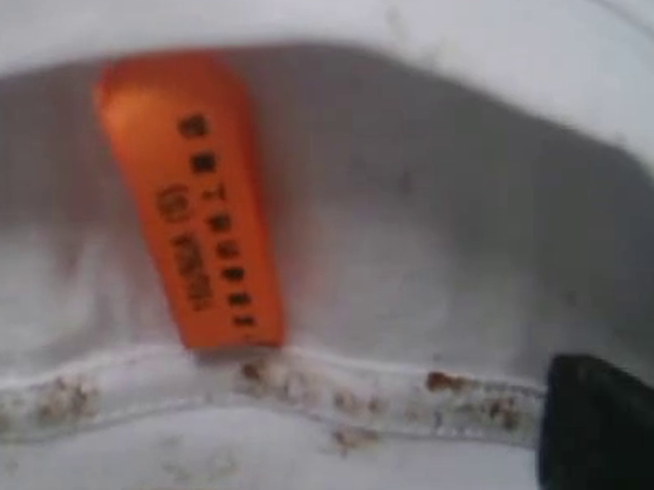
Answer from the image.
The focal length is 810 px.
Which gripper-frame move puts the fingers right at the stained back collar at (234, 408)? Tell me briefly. Estimate: 1 mm to the right, 0 mm up and 3 mm forward.
